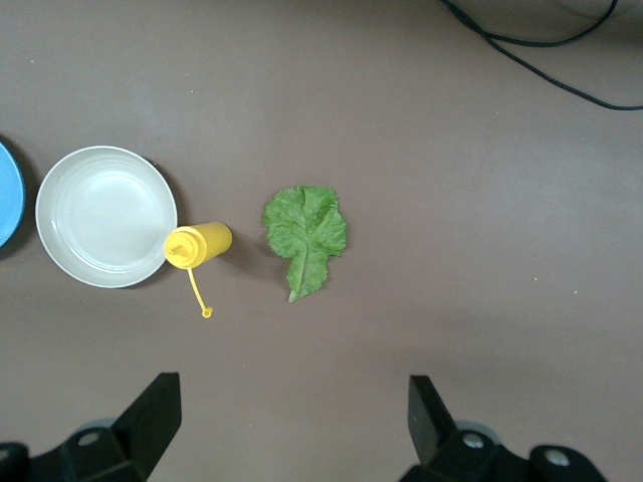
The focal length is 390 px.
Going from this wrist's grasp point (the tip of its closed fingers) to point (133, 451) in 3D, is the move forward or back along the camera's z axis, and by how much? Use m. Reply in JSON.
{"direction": "back", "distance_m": 0.051}

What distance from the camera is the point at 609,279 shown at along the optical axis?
0.577 meters

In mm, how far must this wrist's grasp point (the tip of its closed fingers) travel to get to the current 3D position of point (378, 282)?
424

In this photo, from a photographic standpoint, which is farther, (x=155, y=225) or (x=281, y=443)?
(x=281, y=443)

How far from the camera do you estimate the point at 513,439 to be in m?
0.604

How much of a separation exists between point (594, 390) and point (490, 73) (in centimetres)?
50.4

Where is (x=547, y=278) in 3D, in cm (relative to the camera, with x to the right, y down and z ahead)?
(33.3, 5.4, 57.6)

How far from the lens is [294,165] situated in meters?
0.559

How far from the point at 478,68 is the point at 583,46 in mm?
149

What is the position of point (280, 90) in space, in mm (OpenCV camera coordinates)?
(-61, -214, 547)

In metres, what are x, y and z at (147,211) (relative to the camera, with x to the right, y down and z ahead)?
(-0.256, -0.045, 0.561)

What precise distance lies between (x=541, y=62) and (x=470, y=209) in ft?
0.742

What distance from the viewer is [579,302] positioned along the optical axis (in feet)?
1.904

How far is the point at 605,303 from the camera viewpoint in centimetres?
58.0

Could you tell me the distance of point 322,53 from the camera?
1.775ft

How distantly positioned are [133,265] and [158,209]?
0.298ft

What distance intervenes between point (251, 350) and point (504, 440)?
420 mm

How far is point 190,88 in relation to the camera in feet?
1.793

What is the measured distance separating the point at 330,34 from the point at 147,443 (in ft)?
1.804

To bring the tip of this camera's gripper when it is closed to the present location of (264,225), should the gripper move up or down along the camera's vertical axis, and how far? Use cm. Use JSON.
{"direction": "up", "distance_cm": 8.5}

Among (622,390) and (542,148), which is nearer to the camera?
(542,148)

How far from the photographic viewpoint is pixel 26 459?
0.340 ft

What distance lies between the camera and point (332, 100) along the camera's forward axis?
1.800 feet

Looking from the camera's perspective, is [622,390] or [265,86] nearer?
[265,86]

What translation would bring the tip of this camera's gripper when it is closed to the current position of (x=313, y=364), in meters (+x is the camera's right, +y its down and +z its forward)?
(-0.004, 0.125, 0.427)
